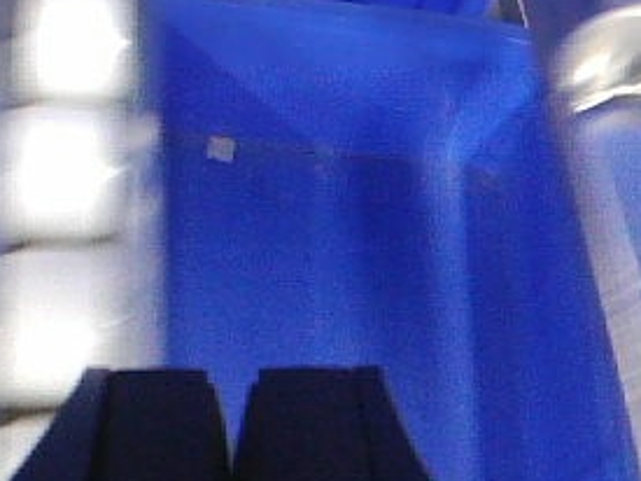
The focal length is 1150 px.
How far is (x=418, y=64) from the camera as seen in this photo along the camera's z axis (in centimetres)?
88.1

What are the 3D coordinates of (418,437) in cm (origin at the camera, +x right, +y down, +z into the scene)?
(6.8, 13.8, 84.8)

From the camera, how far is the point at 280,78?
87.8 cm

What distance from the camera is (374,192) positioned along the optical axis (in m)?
0.932

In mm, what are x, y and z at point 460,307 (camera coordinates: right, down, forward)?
(105, 49, 903)

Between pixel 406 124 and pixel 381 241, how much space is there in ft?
0.313

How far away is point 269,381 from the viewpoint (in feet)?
0.383

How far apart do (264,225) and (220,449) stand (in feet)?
2.621

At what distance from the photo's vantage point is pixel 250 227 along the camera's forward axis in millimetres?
904

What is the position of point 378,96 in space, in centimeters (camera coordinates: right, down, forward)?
(4.6, -11.2, 90.3)

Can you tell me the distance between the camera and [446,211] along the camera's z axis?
935mm

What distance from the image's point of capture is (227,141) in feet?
3.007

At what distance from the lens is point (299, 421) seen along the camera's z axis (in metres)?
0.111

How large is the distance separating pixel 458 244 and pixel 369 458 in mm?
827

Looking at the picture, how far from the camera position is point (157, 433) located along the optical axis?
10.8 centimetres

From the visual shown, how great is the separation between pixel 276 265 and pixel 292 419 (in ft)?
2.580

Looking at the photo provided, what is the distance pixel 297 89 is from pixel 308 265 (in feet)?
0.447

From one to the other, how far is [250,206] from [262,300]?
0.077m
